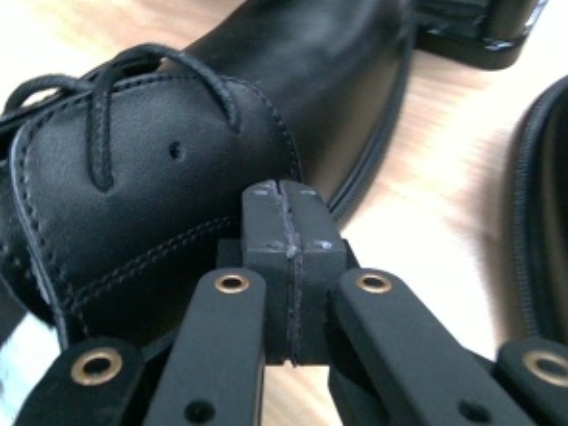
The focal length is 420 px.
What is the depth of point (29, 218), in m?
0.088
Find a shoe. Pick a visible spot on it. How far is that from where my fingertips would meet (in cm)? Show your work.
Where the fingertips would meet: at (276, 218), depth: about 11.2 cm
Shoe: at (72, 199), depth: about 7.9 cm
Forward = object depth - fingertip depth = 7.9 - 11.2 = -3.3 cm
Right of the fingertips: about -4.1 cm
Down from the fingertips: about -0.6 cm
Straight-line distance = sqrt(forward^2 + right^2 + down^2) = sqrt((-3.3)^2 + (-4.1)^2 + (-0.6)^2) = 5.3 cm
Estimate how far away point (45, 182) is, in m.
0.078
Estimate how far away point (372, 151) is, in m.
0.168
